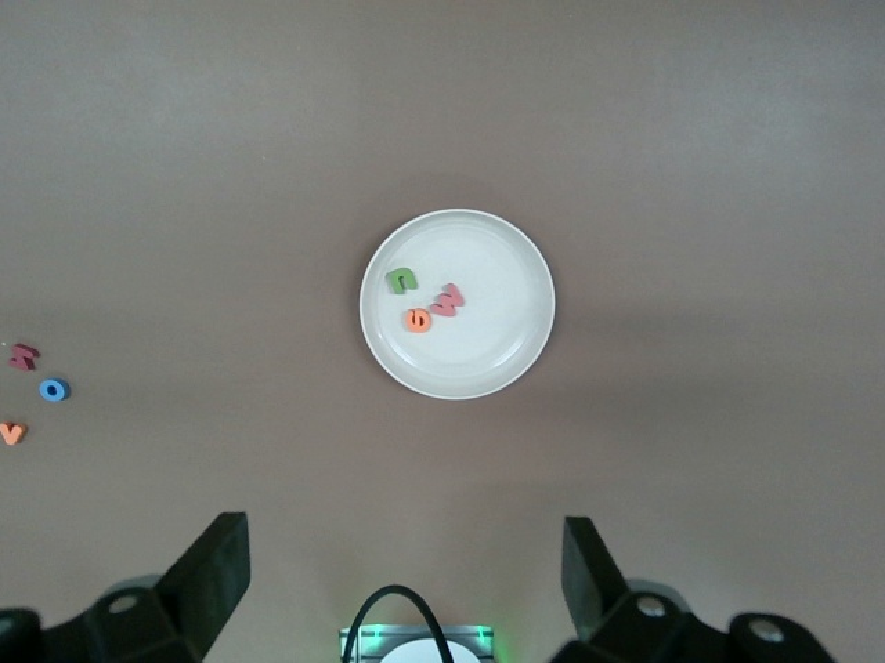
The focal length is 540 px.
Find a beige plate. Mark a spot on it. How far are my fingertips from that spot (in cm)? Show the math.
Where the fingertips would meet: at (410, 528), depth ~ 16.4 cm
Beige plate: at (512, 359), depth ~ 57.0 cm
Forward = object depth - fingertip depth = 57.0 - 16.4 = 40.6 cm
Right of the fingertips ~ 8.1 cm
Down from the fingertips ~ -3.2 cm
Total distance = sqrt(forward**2 + right**2 + down**2) = sqrt(40.6**2 + 8.1**2 + (-3.2)**2) = 41.5 cm
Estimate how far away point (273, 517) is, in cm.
62.6
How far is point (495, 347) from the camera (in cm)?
57.5
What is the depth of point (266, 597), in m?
0.657
